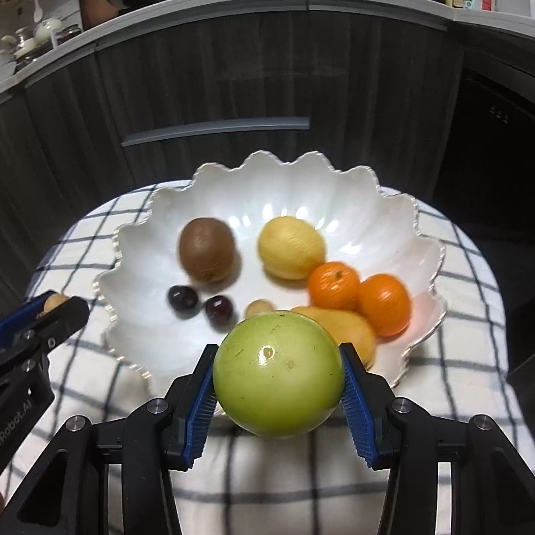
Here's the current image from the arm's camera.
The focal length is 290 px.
Operator: Suppose an object were set at the exact midpoint of the kiwi at pixel column 207, row 248 and the lemon at pixel column 292, row 246. Would it show up right of the kiwi at pixel column 207, row 248 in the image?
Robot: Yes
Operator: If I poke the left side of the lemon at pixel column 292, row 246, as seen in the image, does it move closer to the kiwi at pixel column 207, row 248?
Robot: No
Operator: Where, left or right, would the checked cloth at pixel column 460, row 290 be in a top-bottom flipped copy of the picture?
Robot: Right
Operator: Would the camera flash's light be stronger by the time it reached the green apple at pixel column 278, row 378 than at the kiwi at pixel column 207, row 248?
Robot: Yes
